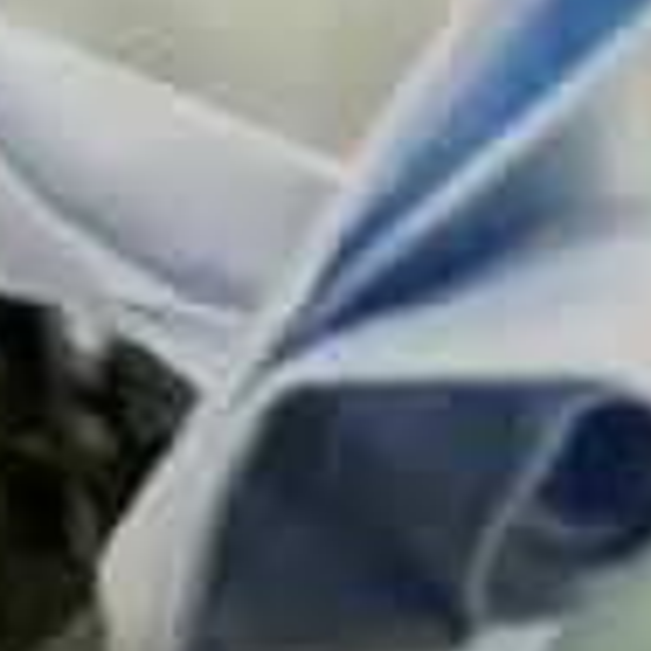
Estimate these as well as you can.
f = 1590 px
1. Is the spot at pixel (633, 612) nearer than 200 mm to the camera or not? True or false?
false
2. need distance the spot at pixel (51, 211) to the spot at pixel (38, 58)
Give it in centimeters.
4.9 cm
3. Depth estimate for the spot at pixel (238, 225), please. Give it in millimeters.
462 mm
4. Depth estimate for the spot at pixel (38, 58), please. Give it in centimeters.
48.9 cm
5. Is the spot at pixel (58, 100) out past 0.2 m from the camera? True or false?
true
